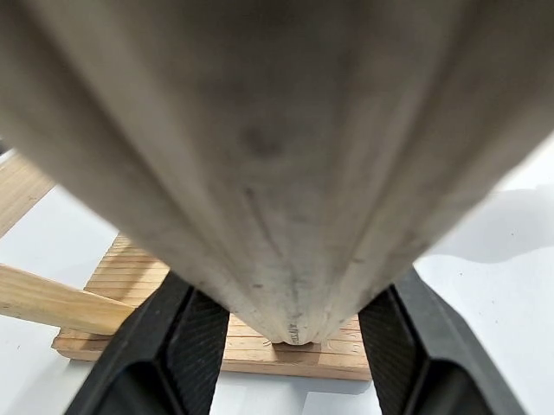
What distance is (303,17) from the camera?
0.091 feet

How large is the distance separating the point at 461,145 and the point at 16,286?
173 mm

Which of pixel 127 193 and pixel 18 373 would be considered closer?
pixel 127 193

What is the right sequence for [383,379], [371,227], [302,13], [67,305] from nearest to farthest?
1. [302,13]
2. [371,227]
3. [383,379]
4. [67,305]

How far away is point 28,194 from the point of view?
36.9 centimetres

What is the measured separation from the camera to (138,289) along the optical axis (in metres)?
0.195

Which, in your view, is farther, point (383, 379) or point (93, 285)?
point (93, 285)

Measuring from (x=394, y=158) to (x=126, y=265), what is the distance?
0.230 meters

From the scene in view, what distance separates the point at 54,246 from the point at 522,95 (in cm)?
40.3

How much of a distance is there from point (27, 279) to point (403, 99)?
169mm

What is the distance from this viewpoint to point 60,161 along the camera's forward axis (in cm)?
3.8

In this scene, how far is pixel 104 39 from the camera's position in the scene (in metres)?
0.030

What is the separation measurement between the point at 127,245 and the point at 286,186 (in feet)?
0.771

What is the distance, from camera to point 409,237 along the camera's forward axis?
5.1cm

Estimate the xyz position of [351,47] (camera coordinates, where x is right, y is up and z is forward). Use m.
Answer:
(0.007, 0.020, 0.029)

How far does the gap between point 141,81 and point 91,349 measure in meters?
0.197

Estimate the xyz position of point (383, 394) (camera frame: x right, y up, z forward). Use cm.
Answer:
(2.6, -4.6, 7.0)

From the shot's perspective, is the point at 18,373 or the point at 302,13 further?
the point at 18,373

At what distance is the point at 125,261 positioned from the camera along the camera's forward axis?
8.52 inches

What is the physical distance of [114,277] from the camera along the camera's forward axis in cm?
20.8

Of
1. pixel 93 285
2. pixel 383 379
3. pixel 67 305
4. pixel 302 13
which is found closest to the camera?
pixel 302 13

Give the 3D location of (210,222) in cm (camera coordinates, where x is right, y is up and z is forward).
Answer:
(-1.3, 0.0, 4.8)

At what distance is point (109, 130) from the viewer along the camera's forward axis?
0.036m
